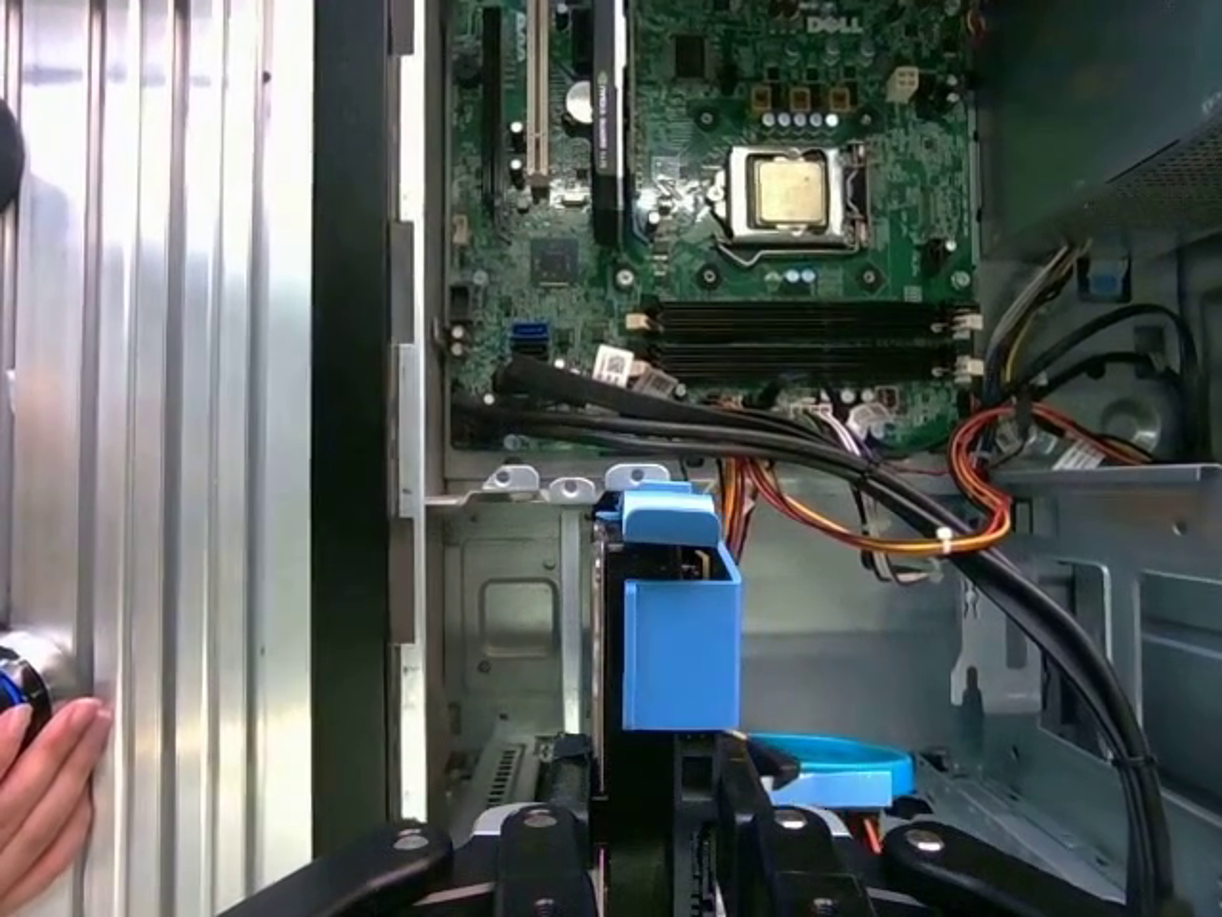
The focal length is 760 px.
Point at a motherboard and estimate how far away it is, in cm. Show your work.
Location: (711, 195)
Edges: (451, 225), (974, 225)
Span in pixels = 974 - 451 = 523 px
Physical span ≈ 24.5 cm
Distance = focal length × physical span / span in pixels = 760 × 24.5 / 523 = 35.6 cm
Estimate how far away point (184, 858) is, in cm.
35.2
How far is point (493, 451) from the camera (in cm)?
34.4
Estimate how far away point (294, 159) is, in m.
0.36
